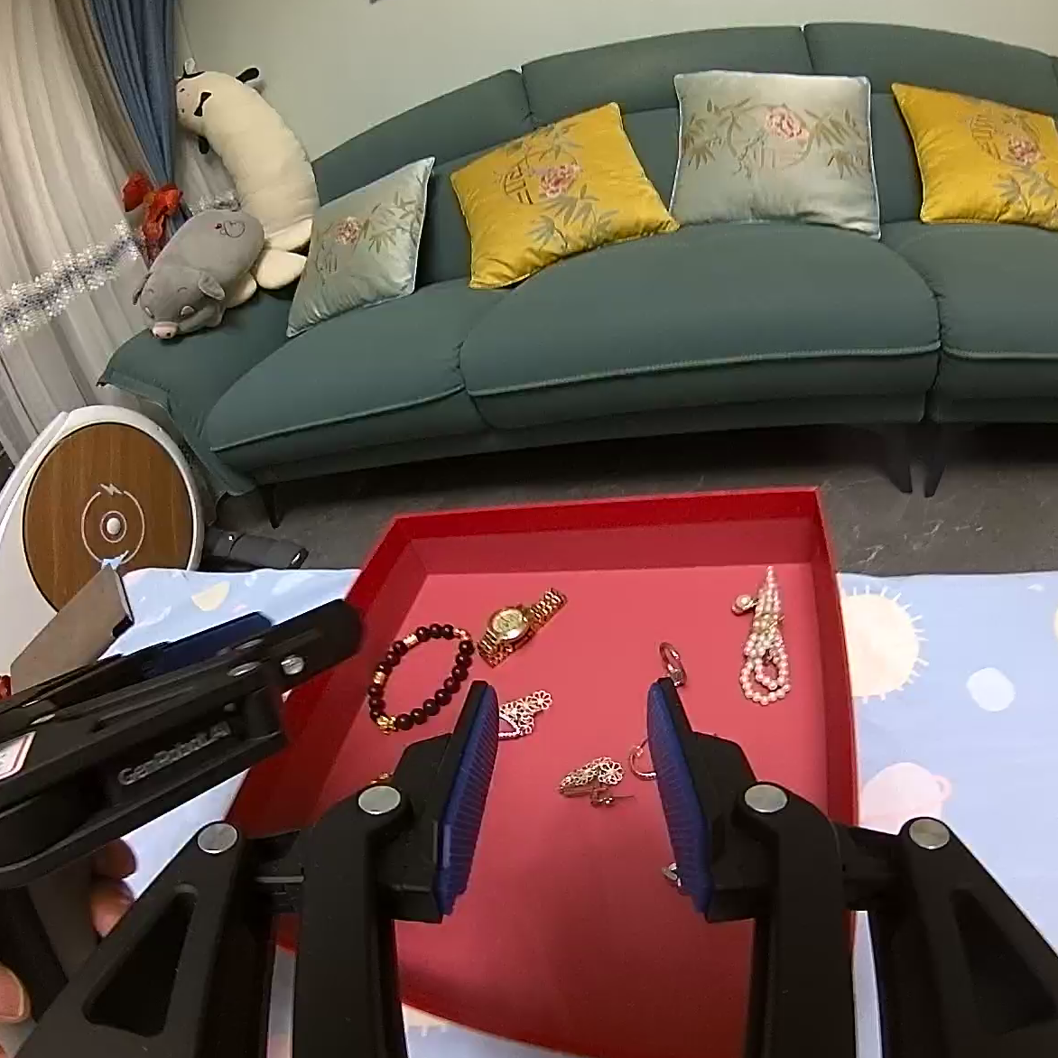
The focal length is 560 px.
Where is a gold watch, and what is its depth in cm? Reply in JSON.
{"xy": [515, 625], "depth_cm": 28.3}
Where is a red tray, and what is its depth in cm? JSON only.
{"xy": [570, 947], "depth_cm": 16.7}
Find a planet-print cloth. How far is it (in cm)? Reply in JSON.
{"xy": [976, 722], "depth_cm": 18.1}
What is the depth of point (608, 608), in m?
0.292
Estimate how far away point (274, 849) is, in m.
0.070
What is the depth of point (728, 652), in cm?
25.1
